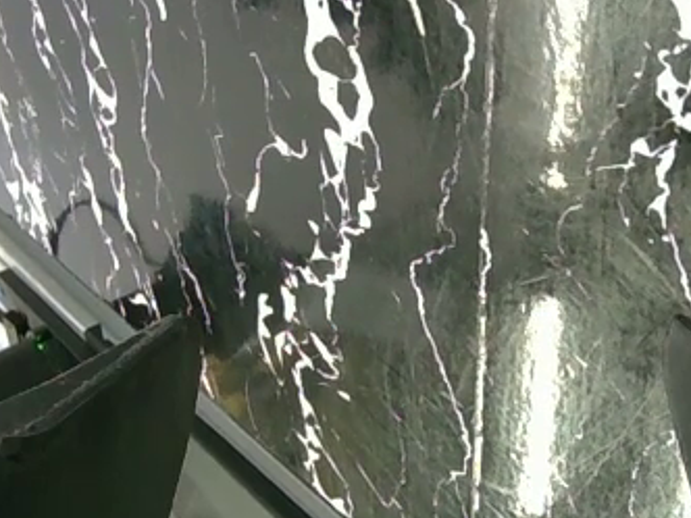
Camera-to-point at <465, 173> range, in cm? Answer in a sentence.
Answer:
Seen from the camera, the point at <465, 173> lies at a depth of 18.4 centimeters.
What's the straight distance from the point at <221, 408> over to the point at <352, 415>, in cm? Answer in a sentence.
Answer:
The distance of the point at <221, 408> from the point at <352, 415> is about 11.2 centimeters.
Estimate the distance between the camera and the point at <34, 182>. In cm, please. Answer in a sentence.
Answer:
From where the picture was taken, the point at <34, 182> is about 46.1 centimeters away.
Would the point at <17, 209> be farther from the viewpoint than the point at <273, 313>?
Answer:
Yes
